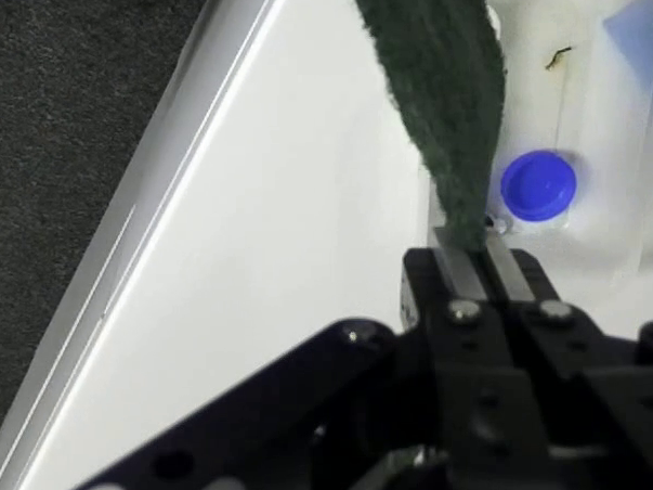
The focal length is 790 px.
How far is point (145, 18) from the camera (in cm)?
129.7
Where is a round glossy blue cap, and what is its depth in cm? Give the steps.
Position in the image: (538, 184)
Endpoints: (539, 150), (539, 221)
Span in the image = 221 - 150 = 71 px
Actual span ≈ 4.0 cm
Distance = focal length · actual span / span in the image = 790 · 4.0 / 71 = 44.5 cm
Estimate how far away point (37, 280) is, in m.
1.476
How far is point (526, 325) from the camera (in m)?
0.127
